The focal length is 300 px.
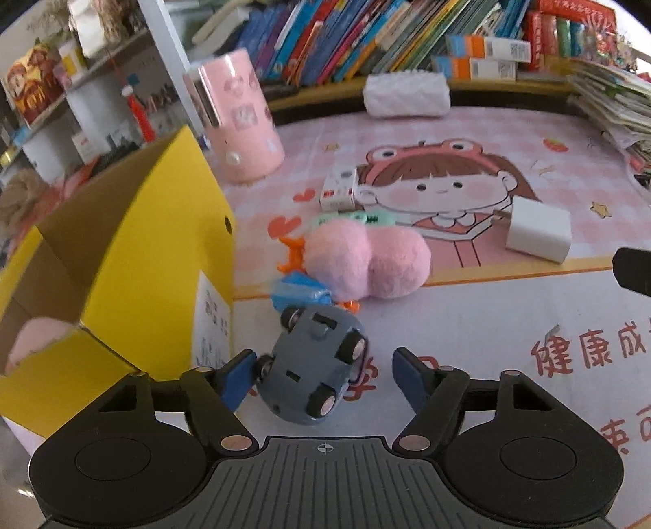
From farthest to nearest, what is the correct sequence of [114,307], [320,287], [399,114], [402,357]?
1. [399,114]
2. [320,287]
3. [402,357]
4. [114,307]

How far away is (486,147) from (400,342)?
0.274 meters

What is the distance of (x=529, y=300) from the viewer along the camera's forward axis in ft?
0.564

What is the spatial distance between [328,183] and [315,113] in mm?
282

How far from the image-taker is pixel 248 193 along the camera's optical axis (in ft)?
1.122

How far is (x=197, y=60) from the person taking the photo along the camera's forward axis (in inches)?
16.50

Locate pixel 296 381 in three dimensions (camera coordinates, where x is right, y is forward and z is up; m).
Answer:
(-0.014, 0.134, -0.046)

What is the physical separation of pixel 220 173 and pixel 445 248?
1.080 ft

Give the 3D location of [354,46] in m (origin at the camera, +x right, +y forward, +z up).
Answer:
(0.049, 0.422, 0.416)

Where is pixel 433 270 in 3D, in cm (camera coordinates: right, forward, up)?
(7.6, 20.8, 0.7)

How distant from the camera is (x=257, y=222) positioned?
0.296 meters

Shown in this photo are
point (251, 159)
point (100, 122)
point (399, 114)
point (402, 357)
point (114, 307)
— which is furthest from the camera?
point (100, 122)

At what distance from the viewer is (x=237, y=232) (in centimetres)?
29.3

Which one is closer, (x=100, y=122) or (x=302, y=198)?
(x=302, y=198)

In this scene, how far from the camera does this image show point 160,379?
0.115m

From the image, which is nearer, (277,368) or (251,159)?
(277,368)

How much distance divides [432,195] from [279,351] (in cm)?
20.4

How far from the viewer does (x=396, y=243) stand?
171mm

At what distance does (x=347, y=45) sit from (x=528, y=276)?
0.491 meters

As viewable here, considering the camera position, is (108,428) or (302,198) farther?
(302,198)

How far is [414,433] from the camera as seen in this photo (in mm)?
63

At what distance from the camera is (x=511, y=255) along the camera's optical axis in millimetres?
198

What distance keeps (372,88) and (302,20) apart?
0.222 m
